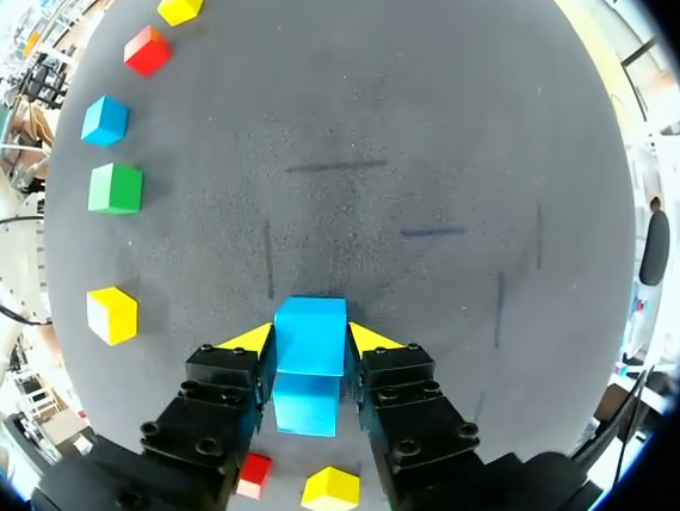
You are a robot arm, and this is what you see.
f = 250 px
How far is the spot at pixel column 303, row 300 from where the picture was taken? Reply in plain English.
The spot at pixel column 303, row 300 appears at a camera distance of 11.5 cm.
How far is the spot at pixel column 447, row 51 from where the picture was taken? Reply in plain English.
The spot at pixel column 447, row 51 appears at a camera distance of 11.3 cm.
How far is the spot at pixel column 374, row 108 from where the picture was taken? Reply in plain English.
The spot at pixel column 374, row 108 appears at a camera distance of 12.0 cm.
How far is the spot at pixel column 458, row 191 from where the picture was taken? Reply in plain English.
The spot at pixel column 458, row 191 appears at a camera distance of 12.2 cm.
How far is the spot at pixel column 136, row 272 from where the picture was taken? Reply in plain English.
The spot at pixel column 136, row 272 appears at a camera distance of 13.5 cm.
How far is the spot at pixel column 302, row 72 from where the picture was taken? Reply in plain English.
The spot at pixel column 302, row 72 appears at a camera distance of 11.9 cm.
